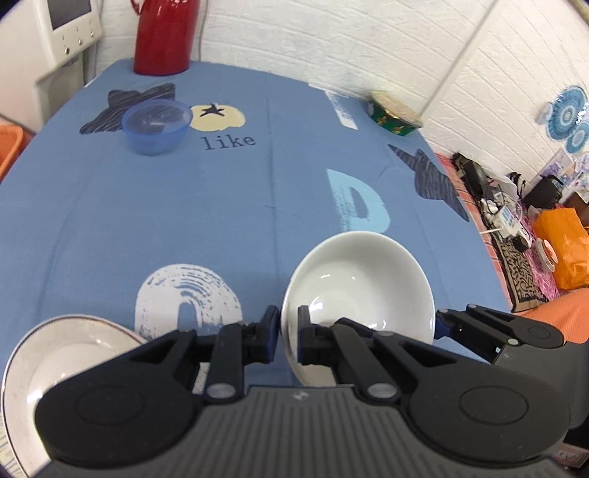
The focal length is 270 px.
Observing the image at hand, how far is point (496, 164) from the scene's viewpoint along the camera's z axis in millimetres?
954

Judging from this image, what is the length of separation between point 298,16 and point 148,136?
499mm

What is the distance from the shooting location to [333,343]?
0.316ft

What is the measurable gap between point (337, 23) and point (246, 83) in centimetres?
28.2

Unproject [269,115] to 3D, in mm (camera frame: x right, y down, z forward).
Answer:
(-66, -244, 477)

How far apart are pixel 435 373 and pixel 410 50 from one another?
0.81 meters

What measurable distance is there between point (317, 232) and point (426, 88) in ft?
2.18

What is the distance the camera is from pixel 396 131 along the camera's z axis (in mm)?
632

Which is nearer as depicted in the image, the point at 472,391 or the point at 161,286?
the point at 472,391

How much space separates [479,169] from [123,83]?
1111 millimetres

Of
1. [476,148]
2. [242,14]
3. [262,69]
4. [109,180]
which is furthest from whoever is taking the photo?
[476,148]

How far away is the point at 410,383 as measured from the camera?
6.5cm

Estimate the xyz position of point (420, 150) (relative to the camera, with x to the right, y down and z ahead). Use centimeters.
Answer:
(30.3, -24.5, 64.3)

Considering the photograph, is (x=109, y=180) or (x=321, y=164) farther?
(x=321, y=164)

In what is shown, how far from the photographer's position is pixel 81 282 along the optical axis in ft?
0.67

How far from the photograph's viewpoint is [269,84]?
565 millimetres

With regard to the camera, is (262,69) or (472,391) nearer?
(472,391)

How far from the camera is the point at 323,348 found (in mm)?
99

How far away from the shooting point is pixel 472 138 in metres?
0.84

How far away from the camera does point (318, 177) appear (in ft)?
1.36

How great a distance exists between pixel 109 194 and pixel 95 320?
17.7 centimetres

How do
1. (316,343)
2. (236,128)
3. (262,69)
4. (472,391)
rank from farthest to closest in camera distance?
(262,69)
(236,128)
(316,343)
(472,391)

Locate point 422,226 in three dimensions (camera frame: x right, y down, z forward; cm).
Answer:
(20.4, -3.1, 44.3)
